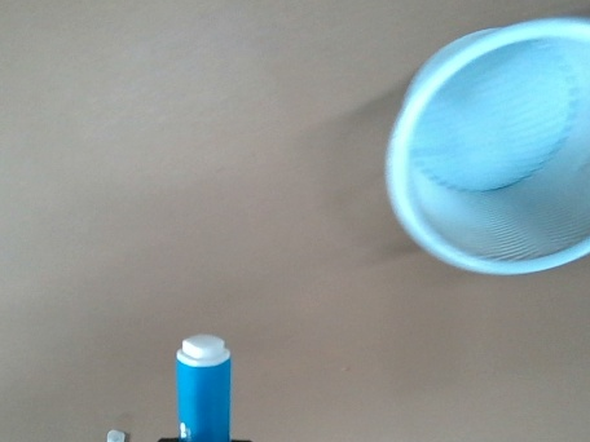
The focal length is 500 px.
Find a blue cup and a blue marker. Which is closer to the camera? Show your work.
Blue cup: at (520, 145), depth ≈ 26.0 cm
Blue marker: at (205, 367), depth ≈ 14.3 cm
Comparison: 14.3 < 26.0
Answer: blue marker
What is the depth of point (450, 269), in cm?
30.3
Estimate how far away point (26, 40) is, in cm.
31.2
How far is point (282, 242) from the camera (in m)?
0.326
